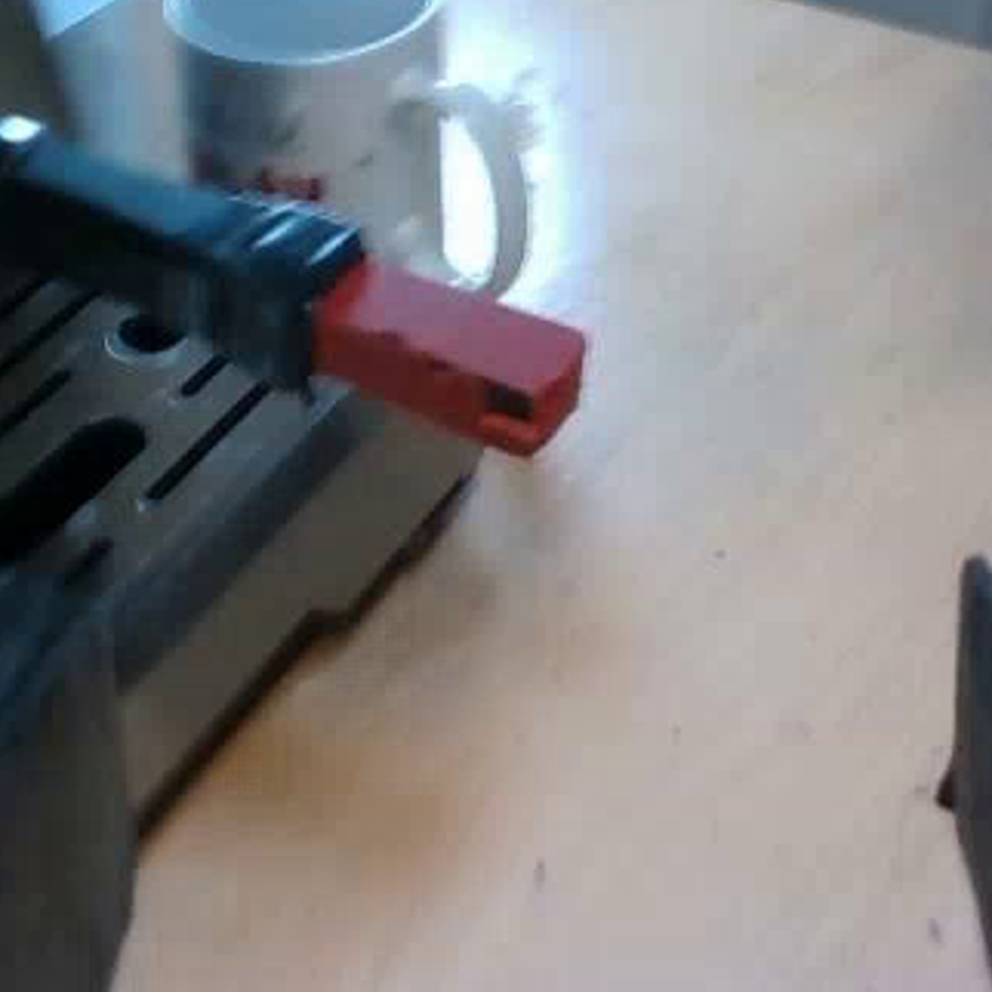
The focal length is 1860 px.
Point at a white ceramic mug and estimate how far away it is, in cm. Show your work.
Location: (340, 60)
Opposite edges: (185, 144), (493, 99)
Span in pixels = sqrt((493 - 185)^2 + (144 - 99)^2) = 311 px
Actual span: about 9.4 cm
Depth = focal length * actual span / span in pixels = 1860 * 9.4 / 311 = 56.2 cm
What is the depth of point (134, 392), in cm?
46.0
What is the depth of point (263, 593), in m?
0.429
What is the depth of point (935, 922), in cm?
40.2
